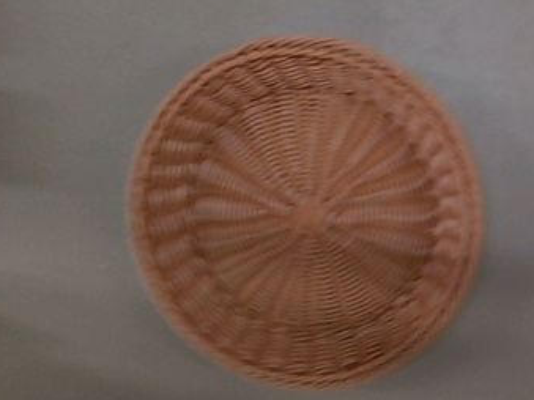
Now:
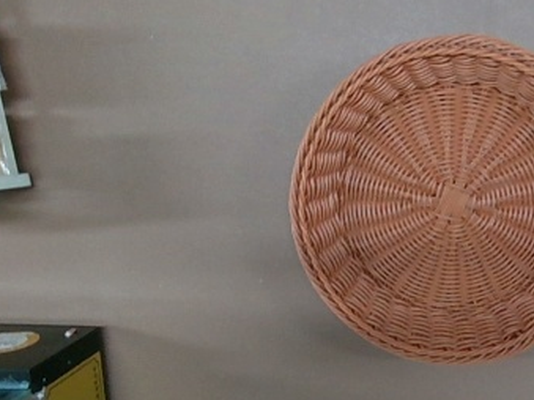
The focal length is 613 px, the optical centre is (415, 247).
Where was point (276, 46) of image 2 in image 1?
[147, 18]
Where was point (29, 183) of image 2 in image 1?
out of view
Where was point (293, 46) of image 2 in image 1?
[166, 22]
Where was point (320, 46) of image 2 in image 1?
[194, 26]
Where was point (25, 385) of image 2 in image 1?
out of view
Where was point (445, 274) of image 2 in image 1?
[294, 290]
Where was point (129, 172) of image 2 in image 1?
out of view
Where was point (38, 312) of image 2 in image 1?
out of view
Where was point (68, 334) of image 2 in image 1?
out of view
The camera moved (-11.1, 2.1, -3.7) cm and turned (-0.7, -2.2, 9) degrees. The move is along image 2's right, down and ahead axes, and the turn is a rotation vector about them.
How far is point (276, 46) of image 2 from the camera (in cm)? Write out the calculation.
Match in image 1: (147, 18)
Lens distortion: small
With the camera's turn undone = (147, 18) rotated by (0.7, 2.2, -9) degrees = (141, 56)
Shift in x = 141 - 276 = -135 px
Pixels from centre = 141 - 415 = -274 px
Depth = (focal length · move right - pixels from centre · move ahead) / shift = (613 · (-11.1) - (-274) · (-3.7)) / (-135) = (-6804.3 - 1013.8) / (-135) = -7818.1 / (-135) = 57.9 cm
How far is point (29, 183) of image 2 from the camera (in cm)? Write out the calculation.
Match in image 1: out of view, so can't triangulate
Depth ≈ 58.3 cm
